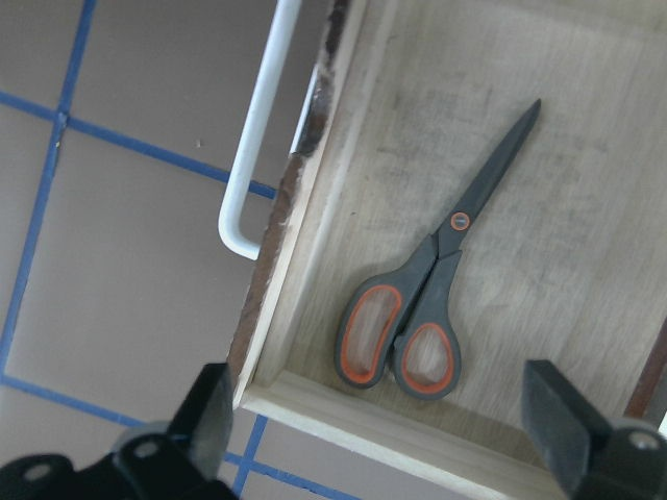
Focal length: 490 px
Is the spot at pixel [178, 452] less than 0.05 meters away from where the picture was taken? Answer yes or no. No.
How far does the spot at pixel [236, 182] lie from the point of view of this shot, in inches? 10.4 inches.
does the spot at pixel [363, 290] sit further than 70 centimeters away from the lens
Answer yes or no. No.
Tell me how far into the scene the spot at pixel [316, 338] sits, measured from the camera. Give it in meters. 0.305 meters.
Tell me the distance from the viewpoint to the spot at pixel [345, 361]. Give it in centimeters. 29.8 centimeters.
